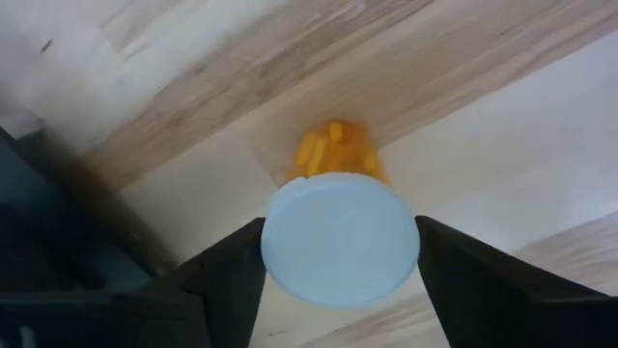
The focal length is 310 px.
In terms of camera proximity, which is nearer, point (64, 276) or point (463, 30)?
point (463, 30)

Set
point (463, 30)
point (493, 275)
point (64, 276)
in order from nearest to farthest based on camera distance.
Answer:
point (493, 275) → point (463, 30) → point (64, 276)

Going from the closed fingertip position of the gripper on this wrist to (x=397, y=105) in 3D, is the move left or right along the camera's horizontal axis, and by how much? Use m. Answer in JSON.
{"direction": "right", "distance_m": 0.026}

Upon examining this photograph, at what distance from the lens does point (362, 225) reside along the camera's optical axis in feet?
0.278

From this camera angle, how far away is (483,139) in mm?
137

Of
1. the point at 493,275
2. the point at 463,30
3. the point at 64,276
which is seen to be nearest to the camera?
the point at 493,275

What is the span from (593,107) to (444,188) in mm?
67

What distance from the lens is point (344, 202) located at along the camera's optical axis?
8.4 cm

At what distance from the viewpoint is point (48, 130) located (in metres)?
0.141

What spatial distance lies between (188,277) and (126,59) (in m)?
0.105

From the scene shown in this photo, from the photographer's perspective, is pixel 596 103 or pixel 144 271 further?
pixel 144 271

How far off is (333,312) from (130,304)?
0.555 feet

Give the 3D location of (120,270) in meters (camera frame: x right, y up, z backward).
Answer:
(-0.095, -0.046, -0.153)

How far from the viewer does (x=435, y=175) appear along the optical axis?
145 millimetres

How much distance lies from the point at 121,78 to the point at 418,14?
12.2cm

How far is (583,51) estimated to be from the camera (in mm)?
120

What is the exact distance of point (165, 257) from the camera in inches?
6.82

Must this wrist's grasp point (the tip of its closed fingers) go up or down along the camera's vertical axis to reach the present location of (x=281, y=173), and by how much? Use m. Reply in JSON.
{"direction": "up", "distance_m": 0.021}

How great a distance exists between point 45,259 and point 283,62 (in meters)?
0.136

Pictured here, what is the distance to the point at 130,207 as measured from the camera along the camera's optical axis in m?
0.159

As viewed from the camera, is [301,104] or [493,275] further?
[301,104]

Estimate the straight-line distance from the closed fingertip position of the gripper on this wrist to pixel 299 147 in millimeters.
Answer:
46

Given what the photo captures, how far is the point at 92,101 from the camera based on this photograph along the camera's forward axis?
13.4 cm

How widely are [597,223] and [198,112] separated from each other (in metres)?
0.200

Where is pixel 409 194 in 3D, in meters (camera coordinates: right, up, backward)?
(0.047, -0.008, -0.150)

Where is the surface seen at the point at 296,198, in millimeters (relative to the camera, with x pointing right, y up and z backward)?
(-4, -6, -84)

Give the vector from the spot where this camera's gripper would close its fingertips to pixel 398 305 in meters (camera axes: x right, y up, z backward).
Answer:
(0.041, -0.058, -0.076)
